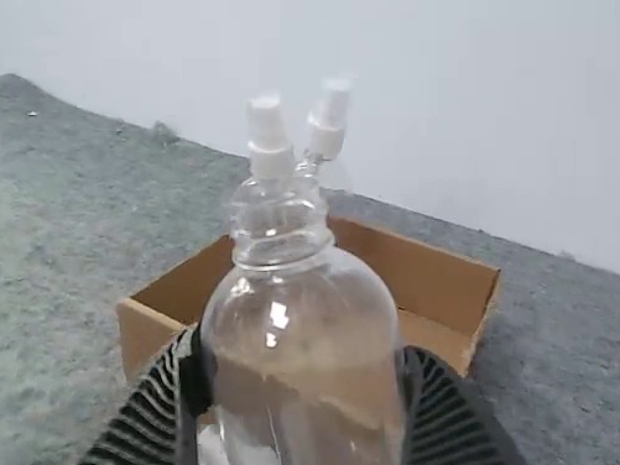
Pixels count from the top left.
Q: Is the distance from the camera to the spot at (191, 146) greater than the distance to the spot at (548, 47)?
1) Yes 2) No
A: 1
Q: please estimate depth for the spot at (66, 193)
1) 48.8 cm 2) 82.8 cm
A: 1
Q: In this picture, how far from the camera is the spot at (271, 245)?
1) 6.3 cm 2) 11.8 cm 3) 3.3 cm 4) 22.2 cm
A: 2
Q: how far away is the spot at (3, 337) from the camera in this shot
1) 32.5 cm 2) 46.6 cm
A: 1
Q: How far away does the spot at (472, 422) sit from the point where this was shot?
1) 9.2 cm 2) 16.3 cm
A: 1
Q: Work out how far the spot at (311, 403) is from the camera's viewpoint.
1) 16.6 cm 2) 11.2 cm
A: 2
